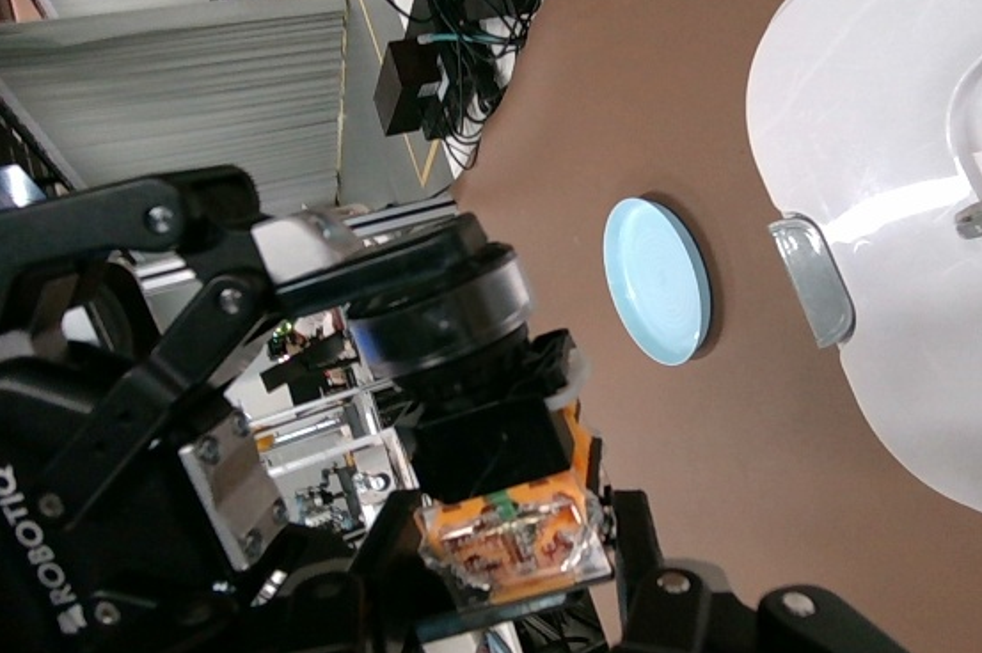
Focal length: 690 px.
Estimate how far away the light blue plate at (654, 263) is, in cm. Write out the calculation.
Actual span: about 18.0 cm
Opposite edges: (631, 199), (684, 361)
Span in the image = sqrt((684 - 631)^2 + (361 - 199)^2) = 170 px
Depth = focal length * actual span / span in the image = 690 * 18.0 / 170 = 73.1 cm
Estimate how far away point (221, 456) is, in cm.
15.6
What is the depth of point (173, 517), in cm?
14.7
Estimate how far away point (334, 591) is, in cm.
11.4
